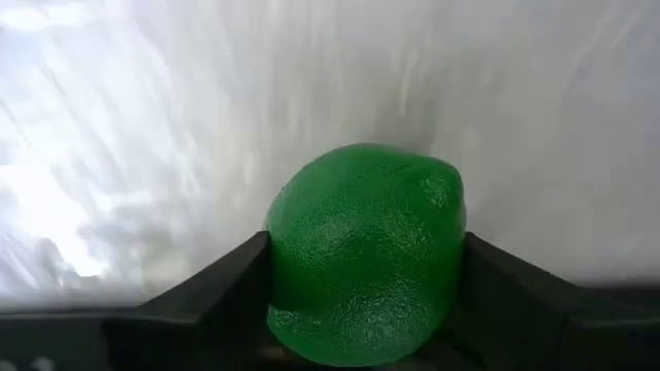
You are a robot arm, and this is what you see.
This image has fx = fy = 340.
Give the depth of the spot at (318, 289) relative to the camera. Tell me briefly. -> The distance from the camera to the spot at (318, 289) is 3.4 inches.
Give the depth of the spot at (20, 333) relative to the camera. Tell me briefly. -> The distance from the camera to the spot at (20, 333) is 1.4 inches.
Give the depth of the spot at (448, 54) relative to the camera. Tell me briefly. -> The distance from the camera to the spot at (448, 54) is 5.7 inches.
